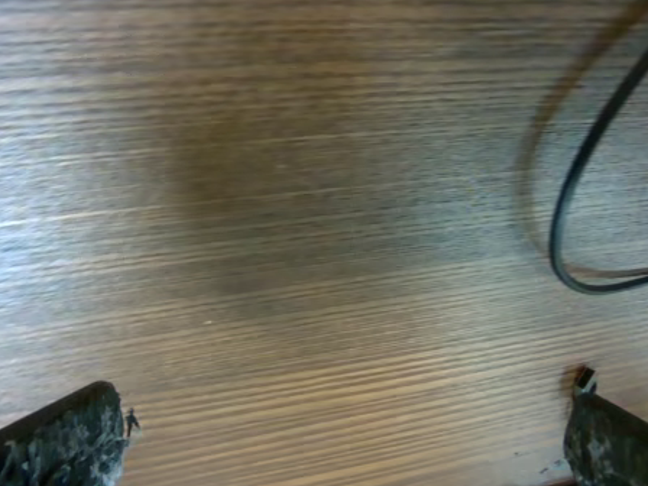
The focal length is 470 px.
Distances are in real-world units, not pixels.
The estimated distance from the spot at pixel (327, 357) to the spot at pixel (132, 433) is 7.7 centimetres.
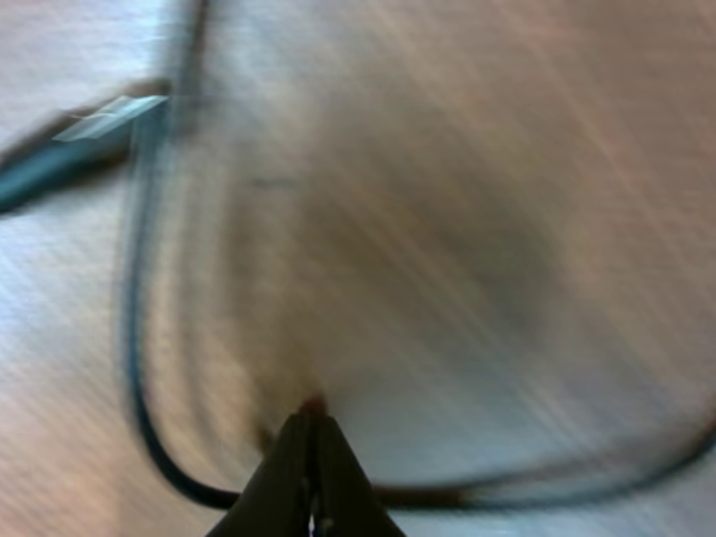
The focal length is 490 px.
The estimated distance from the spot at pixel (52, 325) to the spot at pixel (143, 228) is 2.6 centimetres.
